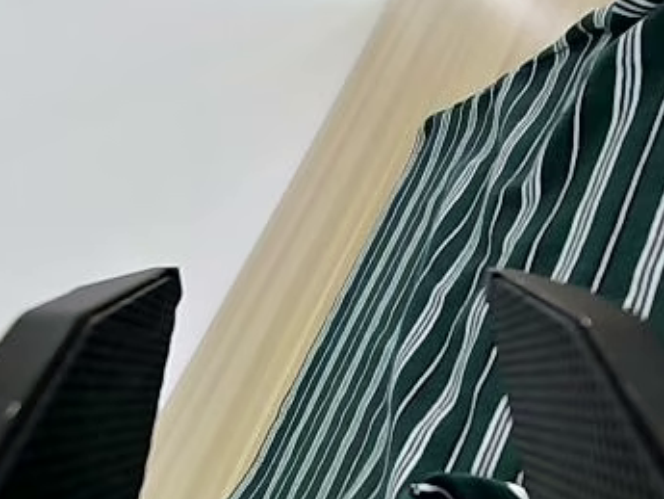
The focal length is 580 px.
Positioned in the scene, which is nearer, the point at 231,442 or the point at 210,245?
the point at 231,442

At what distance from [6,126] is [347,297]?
43.7 cm

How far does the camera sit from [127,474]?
0.267ft

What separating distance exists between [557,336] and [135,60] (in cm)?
68.9

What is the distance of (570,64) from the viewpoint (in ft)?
0.889

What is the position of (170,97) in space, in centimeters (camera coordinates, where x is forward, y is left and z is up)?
(68.1, 19.3, 18.2)

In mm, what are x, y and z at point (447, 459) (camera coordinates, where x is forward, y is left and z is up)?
(225, -43, -78)

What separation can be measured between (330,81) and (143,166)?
10.68 inches

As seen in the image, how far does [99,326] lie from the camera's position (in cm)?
7.0

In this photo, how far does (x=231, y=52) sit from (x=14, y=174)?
0.290 metres

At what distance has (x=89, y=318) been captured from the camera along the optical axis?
0.070 m

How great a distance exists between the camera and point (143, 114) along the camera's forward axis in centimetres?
66.6

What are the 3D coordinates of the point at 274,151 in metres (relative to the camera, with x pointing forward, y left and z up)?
(0.731, 0.074, 0.125)

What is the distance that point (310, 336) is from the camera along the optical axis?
439mm

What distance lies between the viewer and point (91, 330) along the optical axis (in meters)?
0.069

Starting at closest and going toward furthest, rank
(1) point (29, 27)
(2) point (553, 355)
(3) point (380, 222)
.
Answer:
(2) point (553, 355) < (3) point (380, 222) < (1) point (29, 27)

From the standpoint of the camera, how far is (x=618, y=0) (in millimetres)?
239

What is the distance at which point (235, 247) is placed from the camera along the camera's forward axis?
70.6cm

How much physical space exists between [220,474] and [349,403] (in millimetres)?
168

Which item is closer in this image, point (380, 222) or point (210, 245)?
point (380, 222)

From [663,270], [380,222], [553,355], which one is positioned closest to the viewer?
[553,355]

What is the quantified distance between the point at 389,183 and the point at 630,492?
1.339 feet
